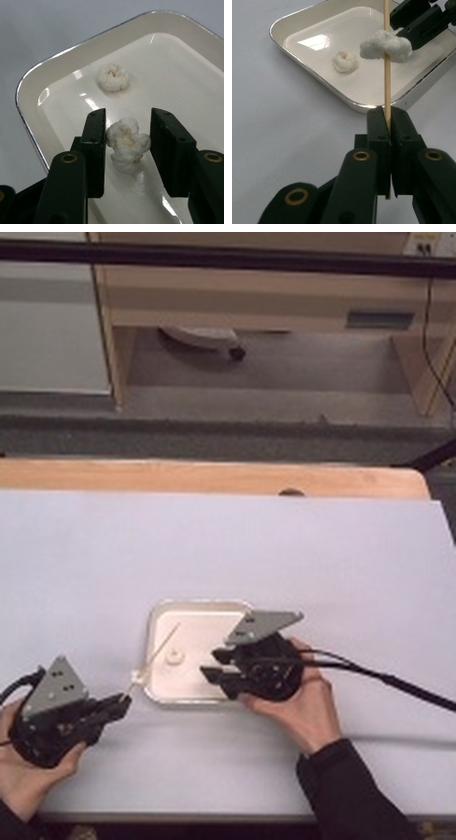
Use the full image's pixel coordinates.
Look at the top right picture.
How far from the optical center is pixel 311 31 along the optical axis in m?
0.229

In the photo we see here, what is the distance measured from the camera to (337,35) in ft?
0.740

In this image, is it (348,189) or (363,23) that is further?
(363,23)

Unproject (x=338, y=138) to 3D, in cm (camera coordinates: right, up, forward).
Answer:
(-0.4, -2.0, 15.2)

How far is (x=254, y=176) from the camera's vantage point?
13.6cm

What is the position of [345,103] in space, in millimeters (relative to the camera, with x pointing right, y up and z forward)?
(2, 7, 165)

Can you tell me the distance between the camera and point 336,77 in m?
0.187

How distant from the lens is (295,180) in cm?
13.4

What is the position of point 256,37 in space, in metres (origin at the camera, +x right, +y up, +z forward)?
(-0.092, 0.078, 0.223)

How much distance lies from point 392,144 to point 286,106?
0.111m

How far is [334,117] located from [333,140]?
20mm

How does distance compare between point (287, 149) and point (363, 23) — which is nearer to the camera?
point (287, 149)

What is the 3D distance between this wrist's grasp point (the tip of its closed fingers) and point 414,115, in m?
0.065

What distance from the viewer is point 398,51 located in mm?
78

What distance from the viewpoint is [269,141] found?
15.1 centimetres

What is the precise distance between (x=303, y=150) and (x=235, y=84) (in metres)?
0.090

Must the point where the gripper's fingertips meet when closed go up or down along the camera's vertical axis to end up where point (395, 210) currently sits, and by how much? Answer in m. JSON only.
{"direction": "down", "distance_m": 0.053}

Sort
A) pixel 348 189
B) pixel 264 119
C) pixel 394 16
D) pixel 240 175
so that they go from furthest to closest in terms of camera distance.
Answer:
pixel 394 16 > pixel 264 119 > pixel 240 175 > pixel 348 189

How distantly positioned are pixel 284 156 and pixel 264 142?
19mm

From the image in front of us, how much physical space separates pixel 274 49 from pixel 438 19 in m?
0.157

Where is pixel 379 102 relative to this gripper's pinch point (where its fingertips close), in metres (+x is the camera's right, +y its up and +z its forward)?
(0.009, 0.016, 0.059)

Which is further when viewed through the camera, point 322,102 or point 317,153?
point 322,102

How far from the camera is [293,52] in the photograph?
8.16 inches

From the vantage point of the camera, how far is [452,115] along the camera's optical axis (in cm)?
16.5

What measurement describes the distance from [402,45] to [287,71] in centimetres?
13.9

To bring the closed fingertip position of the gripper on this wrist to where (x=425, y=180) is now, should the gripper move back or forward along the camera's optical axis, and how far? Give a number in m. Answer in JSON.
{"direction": "back", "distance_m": 0.055}

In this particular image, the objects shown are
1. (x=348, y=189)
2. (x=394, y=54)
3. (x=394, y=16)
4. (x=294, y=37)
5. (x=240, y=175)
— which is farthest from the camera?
(x=294, y=37)
